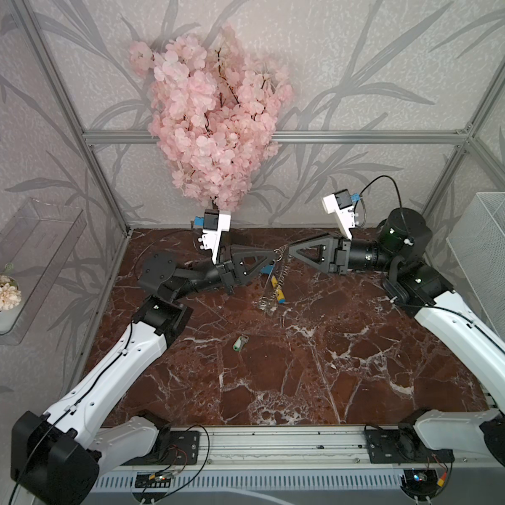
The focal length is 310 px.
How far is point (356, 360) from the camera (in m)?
0.894
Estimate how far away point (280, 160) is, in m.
1.056
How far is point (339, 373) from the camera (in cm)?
87.0
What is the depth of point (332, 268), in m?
0.544
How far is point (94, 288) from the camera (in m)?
1.068
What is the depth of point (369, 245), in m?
0.550
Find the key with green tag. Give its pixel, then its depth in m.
(241, 340), 0.929 m
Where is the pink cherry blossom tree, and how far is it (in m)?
(214, 128), 0.763 m
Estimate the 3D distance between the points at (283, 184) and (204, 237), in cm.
64.7
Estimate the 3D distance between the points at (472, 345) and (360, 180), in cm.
78.7
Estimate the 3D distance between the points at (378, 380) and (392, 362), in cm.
7.1
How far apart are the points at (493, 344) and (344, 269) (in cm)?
23.1
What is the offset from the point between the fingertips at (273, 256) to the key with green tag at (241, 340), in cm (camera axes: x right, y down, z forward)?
-7.8, 25.5, 35.5
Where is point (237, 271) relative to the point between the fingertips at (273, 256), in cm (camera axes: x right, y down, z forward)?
-6.5, 2.6, -1.6
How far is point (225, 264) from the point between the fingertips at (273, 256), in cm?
9.8
